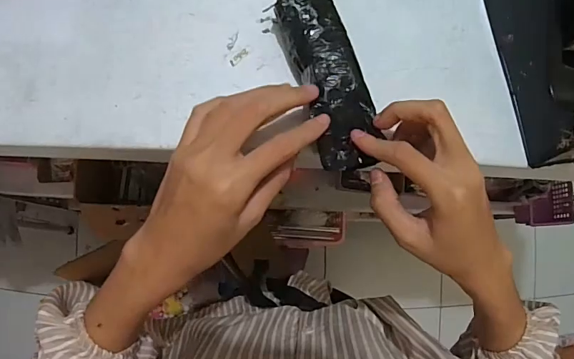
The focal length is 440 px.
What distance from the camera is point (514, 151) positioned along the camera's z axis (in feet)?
0.981

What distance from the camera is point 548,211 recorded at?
0.779 m

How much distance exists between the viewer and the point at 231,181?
0.748ft

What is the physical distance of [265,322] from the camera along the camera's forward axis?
0.410 metres

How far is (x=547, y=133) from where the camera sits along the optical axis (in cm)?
27.5

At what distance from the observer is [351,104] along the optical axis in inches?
10.61

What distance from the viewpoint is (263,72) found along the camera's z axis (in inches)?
11.48

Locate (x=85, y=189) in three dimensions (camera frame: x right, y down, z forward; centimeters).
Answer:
(-27.4, 1.3, 55.6)

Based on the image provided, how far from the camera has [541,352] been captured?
1.008 ft

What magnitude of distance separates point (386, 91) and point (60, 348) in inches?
12.27

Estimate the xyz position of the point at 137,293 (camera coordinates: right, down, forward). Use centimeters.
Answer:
(-9.6, 7.3, 26.5)

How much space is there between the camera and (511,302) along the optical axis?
297 mm

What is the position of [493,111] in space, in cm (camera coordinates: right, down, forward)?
(15.5, -5.1, 30.3)
